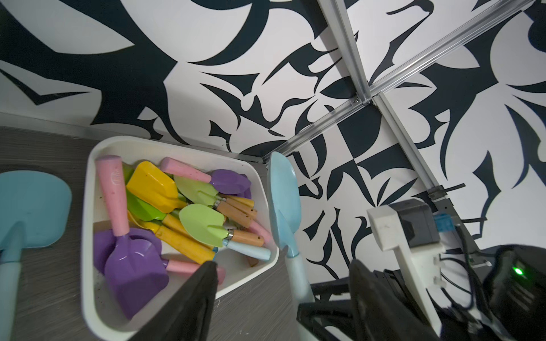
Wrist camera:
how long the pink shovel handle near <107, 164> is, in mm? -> About 103 millimetres.
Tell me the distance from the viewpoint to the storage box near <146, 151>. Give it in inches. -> Around 12.6 inches.
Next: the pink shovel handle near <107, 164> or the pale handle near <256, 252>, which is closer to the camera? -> the pink shovel handle
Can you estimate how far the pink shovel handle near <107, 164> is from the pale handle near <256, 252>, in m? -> Looks like 0.311 metres.
